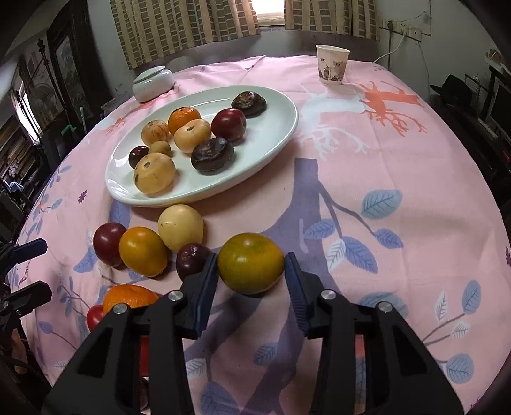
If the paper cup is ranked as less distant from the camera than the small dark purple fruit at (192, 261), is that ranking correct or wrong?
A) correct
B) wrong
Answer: B)
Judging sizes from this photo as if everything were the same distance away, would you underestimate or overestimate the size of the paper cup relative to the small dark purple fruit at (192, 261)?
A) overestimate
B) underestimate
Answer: B)
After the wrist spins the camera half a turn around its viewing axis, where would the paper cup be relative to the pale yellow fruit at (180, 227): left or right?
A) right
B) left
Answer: B)
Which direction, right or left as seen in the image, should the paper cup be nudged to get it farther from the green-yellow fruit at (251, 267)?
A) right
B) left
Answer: A)
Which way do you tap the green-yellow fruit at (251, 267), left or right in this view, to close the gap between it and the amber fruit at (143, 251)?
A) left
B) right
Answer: A)
